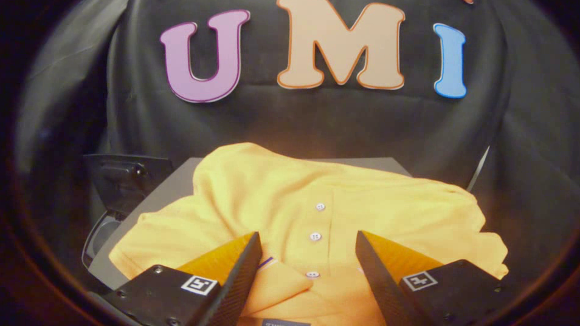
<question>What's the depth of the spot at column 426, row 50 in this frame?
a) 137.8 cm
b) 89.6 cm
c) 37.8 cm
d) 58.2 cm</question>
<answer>c</answer>
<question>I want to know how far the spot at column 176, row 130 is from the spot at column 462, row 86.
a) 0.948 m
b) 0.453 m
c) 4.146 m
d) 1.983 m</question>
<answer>a</answer>
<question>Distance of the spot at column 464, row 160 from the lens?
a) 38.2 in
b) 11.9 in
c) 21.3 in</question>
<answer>c</answer>
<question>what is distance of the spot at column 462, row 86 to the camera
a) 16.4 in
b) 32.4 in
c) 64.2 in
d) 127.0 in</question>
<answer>a</answer>
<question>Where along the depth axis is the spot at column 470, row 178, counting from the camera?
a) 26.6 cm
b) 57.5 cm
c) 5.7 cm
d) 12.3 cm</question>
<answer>b</answer>
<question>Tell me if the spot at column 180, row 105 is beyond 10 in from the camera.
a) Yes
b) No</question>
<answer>a</answer>
